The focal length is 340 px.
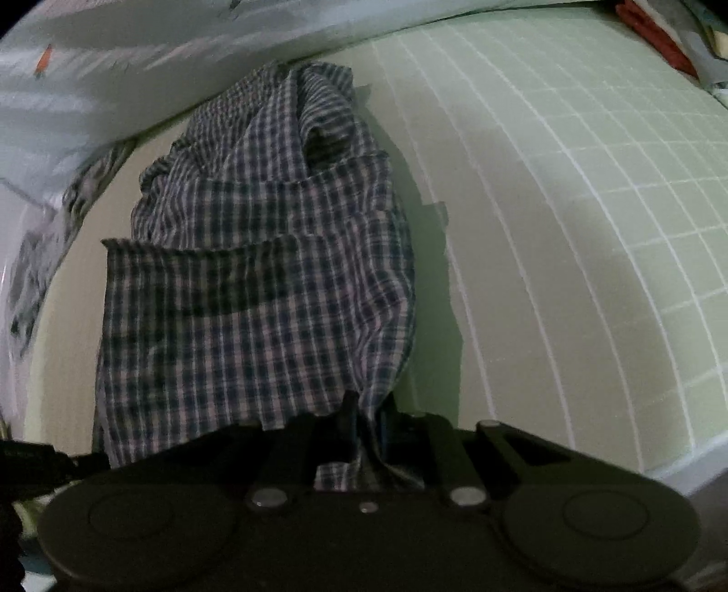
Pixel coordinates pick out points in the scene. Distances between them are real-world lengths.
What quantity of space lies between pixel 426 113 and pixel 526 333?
219 mm

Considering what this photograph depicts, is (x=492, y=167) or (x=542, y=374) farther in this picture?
(x=492, y=167)

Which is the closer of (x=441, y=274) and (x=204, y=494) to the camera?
(x=204, y=494)

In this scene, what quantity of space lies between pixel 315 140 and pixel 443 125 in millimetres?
110

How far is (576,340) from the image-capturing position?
161 mm

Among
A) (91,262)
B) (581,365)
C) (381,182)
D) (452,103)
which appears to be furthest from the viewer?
(91,262)

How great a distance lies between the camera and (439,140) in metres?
0.246

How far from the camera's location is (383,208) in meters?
0.191

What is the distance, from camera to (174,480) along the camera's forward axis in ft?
0.179

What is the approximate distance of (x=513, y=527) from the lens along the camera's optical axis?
0.140 ft

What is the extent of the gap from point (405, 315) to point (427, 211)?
97mm

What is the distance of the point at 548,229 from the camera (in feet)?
0.622

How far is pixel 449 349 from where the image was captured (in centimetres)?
18.1

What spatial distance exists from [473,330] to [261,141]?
0.234 metres

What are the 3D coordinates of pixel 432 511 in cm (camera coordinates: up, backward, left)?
(-3.3, -5.0, -1.0)

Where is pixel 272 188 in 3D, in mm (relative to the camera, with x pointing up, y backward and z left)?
(96, -232, 75)

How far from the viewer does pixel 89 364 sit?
0.283 meters

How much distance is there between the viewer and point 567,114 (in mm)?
224

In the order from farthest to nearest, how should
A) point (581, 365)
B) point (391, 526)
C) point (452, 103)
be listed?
point (452, 103)
point (581, 365)
point (391, 526)

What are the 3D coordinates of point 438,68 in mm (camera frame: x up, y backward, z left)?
(277, -297, -73)

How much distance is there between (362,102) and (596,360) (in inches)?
12.32

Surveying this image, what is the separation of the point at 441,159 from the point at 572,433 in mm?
209

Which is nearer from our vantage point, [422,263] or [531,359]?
[531,359]
